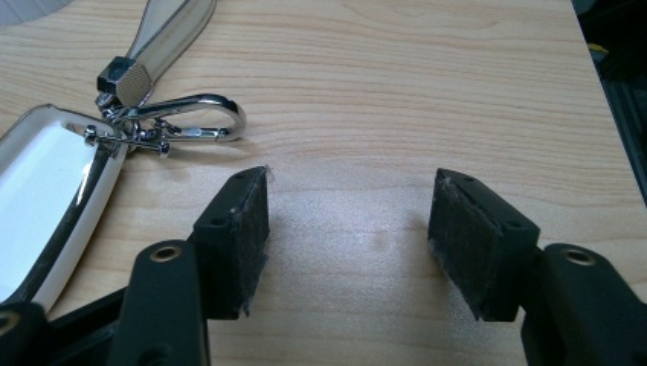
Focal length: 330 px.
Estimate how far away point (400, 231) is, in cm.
11.1
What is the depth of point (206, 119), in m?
0.133
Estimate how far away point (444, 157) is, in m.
0.125
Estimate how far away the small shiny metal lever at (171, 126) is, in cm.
10.6
